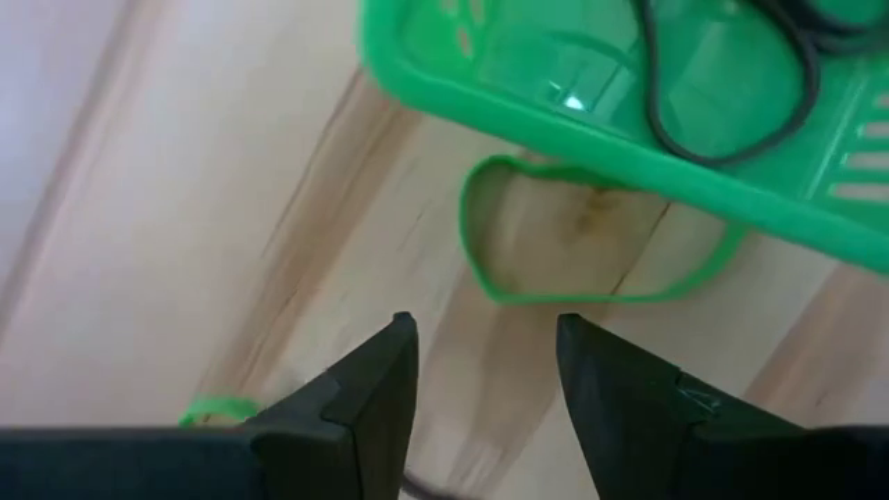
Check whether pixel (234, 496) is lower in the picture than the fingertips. Yes.
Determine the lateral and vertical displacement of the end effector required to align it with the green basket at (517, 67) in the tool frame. Right by 0.006 m; up by 0.061 m.
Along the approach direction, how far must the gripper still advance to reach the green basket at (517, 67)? Approx. 0.019 m.
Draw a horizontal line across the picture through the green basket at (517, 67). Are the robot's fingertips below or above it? Below.
